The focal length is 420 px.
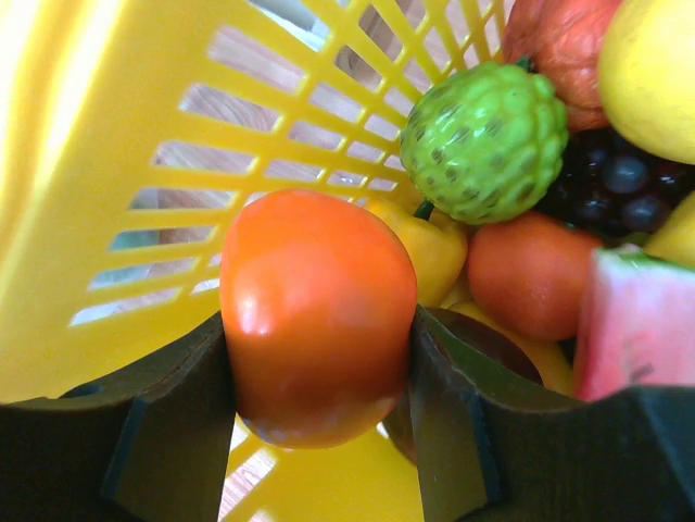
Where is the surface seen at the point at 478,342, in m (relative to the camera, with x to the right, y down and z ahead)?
(0.057, 0.036, 0.181)

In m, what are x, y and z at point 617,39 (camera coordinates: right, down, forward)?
(0.100, -0.080, 0.154)

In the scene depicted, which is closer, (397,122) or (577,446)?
(577,446)

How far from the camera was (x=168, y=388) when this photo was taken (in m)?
0.08

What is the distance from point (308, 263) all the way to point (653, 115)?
136mm

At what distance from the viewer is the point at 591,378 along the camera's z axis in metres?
0.13

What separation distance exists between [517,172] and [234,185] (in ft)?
0.39

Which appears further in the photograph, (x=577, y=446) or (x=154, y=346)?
(x=154, y=346)

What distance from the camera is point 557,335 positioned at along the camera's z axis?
21.4cm

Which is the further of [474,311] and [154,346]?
[474,311]

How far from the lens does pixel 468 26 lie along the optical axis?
20.1 cm

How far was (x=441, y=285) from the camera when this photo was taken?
232 mm

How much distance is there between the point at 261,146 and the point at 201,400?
0.09 metres

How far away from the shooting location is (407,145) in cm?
20.2

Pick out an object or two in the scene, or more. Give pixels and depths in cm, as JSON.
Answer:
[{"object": "red-orange fruit", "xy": [531, 273], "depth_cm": 20.8}, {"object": "watermelon slice", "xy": [641, 327], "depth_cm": 12.7}, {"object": "bumpy green fruit", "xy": [488, 143], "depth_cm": 17.8}, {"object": "basket wall", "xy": [218, 143], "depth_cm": 12.9}, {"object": "glossy orange fruit", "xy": [317, 310], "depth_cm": 10.5}]

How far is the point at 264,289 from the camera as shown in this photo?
0.11 meters

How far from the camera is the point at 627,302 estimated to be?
12.4cm

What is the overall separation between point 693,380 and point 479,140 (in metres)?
0.11
